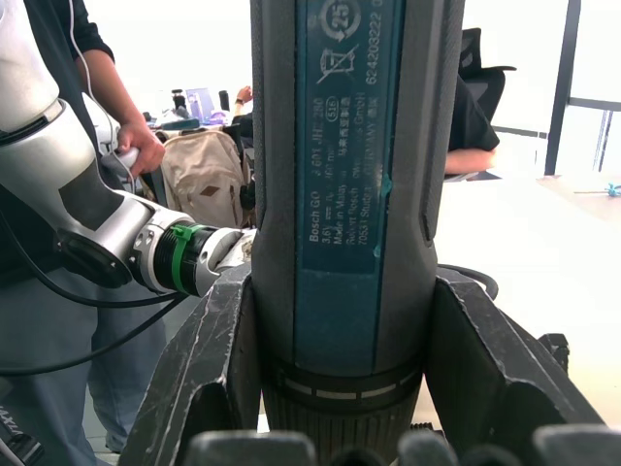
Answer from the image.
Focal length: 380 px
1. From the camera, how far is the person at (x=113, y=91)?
0.714 m
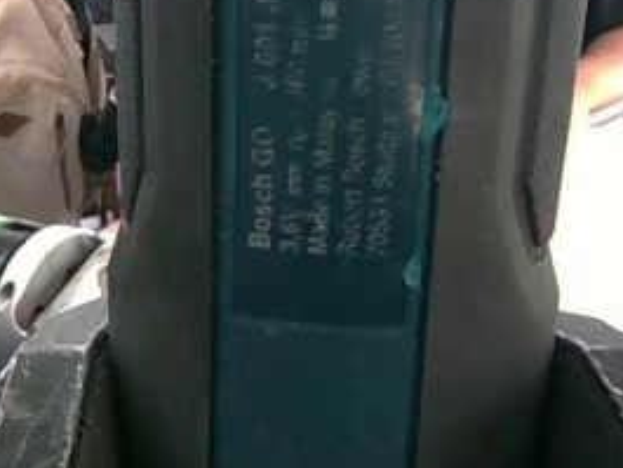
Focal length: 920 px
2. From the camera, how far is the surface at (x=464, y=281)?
0.067 m
